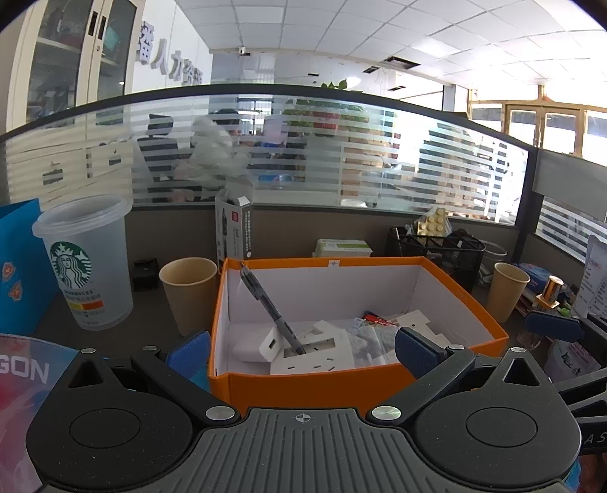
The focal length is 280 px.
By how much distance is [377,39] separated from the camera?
2.963 m

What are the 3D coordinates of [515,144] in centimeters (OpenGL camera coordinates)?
(49.7, 27.7, -48.9)

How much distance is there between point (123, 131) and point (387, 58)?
16.078ft

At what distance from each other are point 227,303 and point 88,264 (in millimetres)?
199

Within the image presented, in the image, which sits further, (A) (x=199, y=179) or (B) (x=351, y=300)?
(A) (x=199, y=179)

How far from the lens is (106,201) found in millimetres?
359

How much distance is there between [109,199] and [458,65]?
4969 mm

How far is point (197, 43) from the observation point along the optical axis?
9.356 ft

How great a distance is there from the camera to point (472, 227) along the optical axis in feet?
1.834

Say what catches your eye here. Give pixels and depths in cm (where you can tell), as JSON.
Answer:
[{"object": "white charger", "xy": [271, 343], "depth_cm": 30.6}, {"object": "paper cup", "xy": [190, 292], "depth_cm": 31.6}, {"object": "black mesh organizer", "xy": [436, 250]}, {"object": "blue bag", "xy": [19, 266]}, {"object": "orange cardboard box", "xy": [461, 292], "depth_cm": 31.5}, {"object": "grey pen", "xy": [268, 303], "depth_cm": 32.1}]

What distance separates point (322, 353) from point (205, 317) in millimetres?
159

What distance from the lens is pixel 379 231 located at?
0.539m

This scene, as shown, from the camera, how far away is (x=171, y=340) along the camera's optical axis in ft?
1.133

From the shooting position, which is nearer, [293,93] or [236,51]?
[293,93]

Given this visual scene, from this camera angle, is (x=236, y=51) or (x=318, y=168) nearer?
(x=318, y=168)

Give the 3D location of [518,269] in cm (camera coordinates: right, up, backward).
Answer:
(40.3, -1.5, -42.3)

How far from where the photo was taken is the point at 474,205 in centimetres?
54.5

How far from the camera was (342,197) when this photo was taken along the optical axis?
20.21 inches
